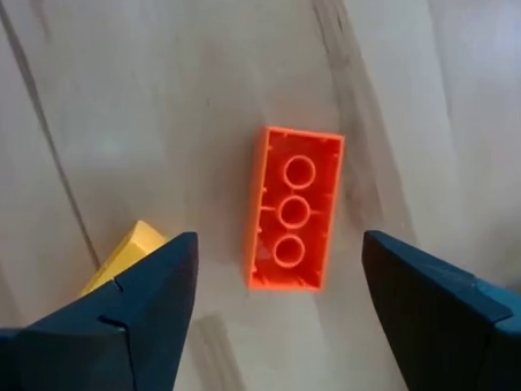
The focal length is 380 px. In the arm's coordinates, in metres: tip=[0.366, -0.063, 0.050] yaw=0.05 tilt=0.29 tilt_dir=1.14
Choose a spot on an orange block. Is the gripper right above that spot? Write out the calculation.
Orange block: pixel (293, 209)
Going straight down, the gripper lands at: (266, 224)
Gap right in the image: about 0.010 m
Gap up in the image: about 0.005 m
Image right, in the arm's axes = (cos(yaw), sin(yaw)) = (cos(0.05), sin(0.05)) = (0.999, 0.050)
Image up, in the arm's axes = (-sin(yaw), cos(yaw)) = (-0.050, 0.999)
Move = gap right * image right + gap up * image up = 0.010 * (0.999, 0.050) + 0.005 * (-0.050, 0.999) = (0.010, 0.005) m
Goal = tip + move = (0.366, -0.063) + (0.010, 0.005) = (0.376, -0.058) m
Length of the move = sqrt(0.010^2 + 0.005^2) = 0.011 m
Lined up (within 0.02 m)? 0.011 < 0.02, so yes
